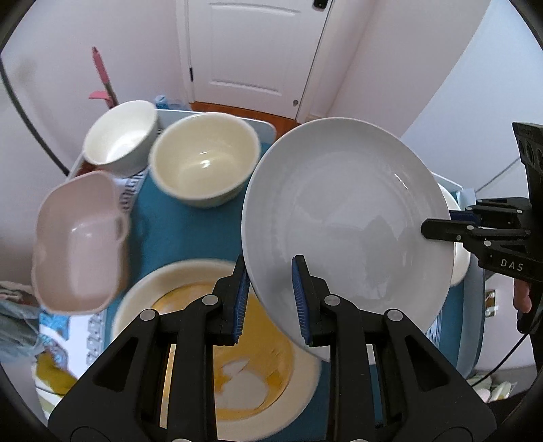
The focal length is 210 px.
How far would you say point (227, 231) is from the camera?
0.832 feet

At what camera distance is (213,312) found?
74mm

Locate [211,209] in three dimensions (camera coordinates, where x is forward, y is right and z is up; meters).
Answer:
(0.263, -0.078, 0.011)

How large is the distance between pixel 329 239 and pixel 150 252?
0.676 feet

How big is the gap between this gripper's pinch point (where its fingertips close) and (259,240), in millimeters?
24

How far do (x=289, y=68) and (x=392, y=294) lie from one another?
127.3 cm

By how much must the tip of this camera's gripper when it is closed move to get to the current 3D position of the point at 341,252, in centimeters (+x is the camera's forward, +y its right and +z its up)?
(3.1, 5.7, 0.7)

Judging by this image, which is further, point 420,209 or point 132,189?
point 132,189

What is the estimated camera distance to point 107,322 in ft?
0.565

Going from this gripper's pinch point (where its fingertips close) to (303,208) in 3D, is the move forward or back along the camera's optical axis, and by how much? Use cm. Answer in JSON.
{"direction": "forward", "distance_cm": 3.3}

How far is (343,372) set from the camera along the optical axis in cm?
4.6

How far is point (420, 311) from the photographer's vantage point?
14.8cm

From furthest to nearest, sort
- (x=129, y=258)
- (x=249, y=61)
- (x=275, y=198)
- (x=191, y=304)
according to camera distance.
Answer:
(x=249, y=61), (x=129, y=258), (x=275, y=198), (x=191, y=304)

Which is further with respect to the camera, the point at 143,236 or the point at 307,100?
the point at 307,100

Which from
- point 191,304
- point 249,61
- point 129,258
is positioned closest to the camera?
point 191,304

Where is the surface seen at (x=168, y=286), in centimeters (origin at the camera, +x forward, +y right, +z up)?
(19.3, -10.9, -7.2)

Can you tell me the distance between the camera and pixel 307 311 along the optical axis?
7.7 centimetres

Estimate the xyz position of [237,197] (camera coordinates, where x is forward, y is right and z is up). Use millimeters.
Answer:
(275, -45, 27)

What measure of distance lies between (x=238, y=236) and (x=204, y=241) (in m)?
0.042

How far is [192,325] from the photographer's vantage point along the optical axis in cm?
6.5

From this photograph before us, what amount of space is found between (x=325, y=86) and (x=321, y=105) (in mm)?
138

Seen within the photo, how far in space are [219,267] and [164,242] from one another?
89mm

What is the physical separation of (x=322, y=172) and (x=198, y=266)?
0.483 feet

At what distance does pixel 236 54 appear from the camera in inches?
39.54

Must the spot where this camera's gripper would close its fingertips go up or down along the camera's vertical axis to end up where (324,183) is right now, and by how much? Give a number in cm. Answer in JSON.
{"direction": "up", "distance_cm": 6.4}

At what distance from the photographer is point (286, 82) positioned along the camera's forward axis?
1089mm
